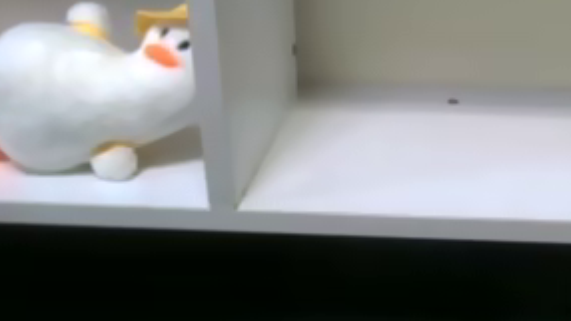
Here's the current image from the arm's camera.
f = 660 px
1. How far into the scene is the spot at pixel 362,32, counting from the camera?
46.7 centimetres
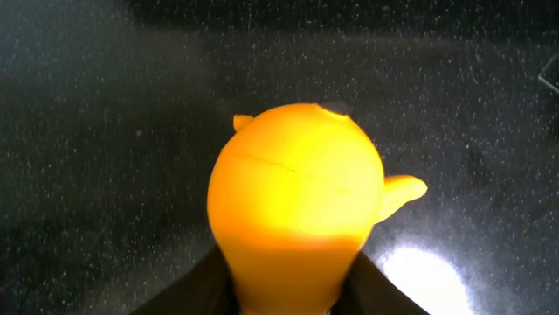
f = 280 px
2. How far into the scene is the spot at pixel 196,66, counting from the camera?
21.7 centimetres
